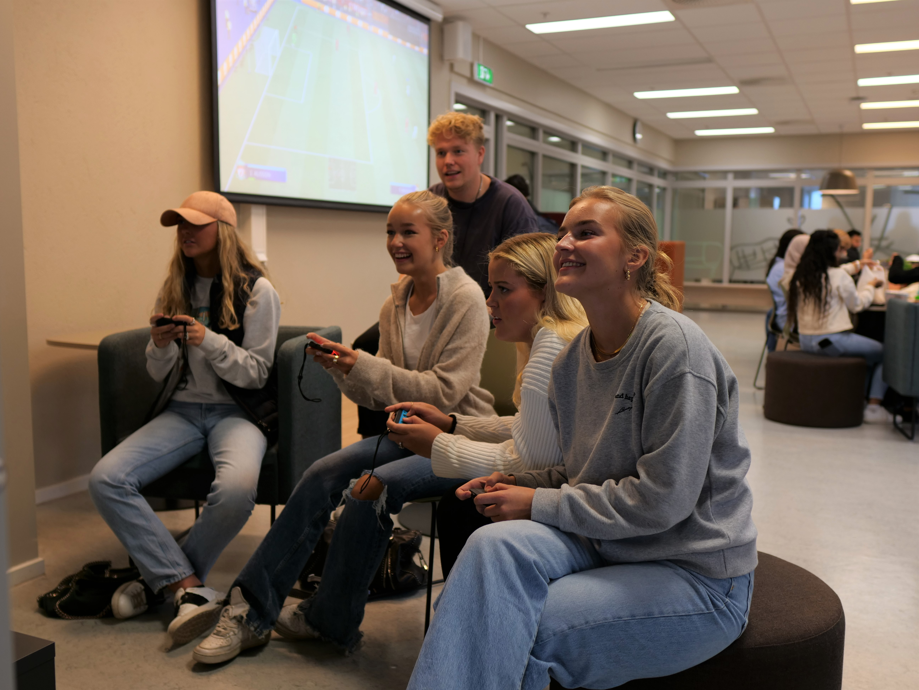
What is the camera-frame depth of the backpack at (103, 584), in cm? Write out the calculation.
Edge pixels: (37, 604), (162, 590)
Real size across the line of sight ~ 38.7 cm
Size in the image = sqrt((162 - 37)**2 + (604 - 590)**2) = 126 px
Focal length ~ 850 px
Distance = focal length * real size / size in the image = 850 * 38.7 / 126 = 261.1 cm
